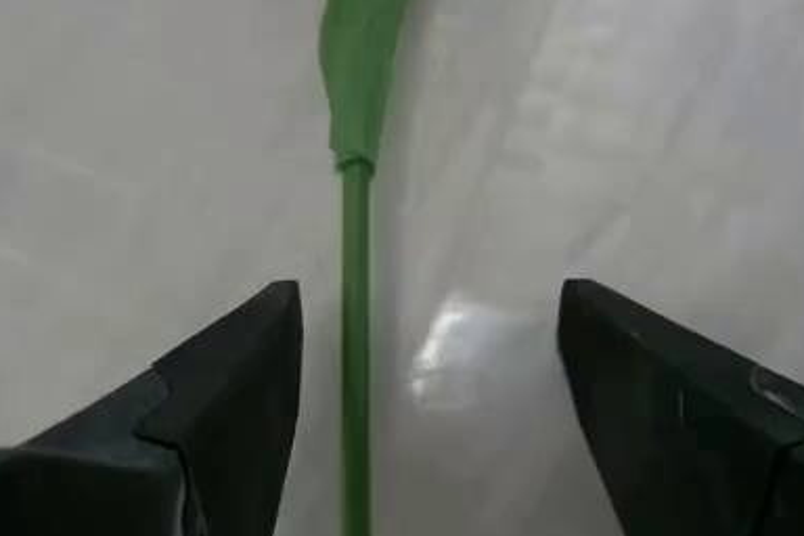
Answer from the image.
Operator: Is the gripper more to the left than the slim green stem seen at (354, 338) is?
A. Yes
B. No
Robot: B.
